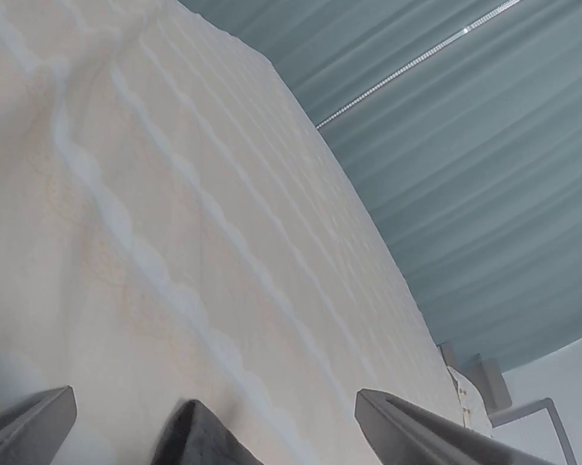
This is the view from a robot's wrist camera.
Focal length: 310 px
Query: What's the camera's distance to the spot at (169,290)? Roughly is fine.
Result: 5 inches
Query: What's the camera's distance to the spot at (163,87)? Roughly is fine.
Result: 9 inches
Query: What's the camera's distance to the spot at (160,198)? Roughly is fine.
Result: 6 inches
Query: What's the camera's distance to the spot at (109,288)? Roughly is fine.
Result: 4 inches
Query: What's the camera's distance to the spot at (60,135)? Roughly is fine.
Result: 4 inches
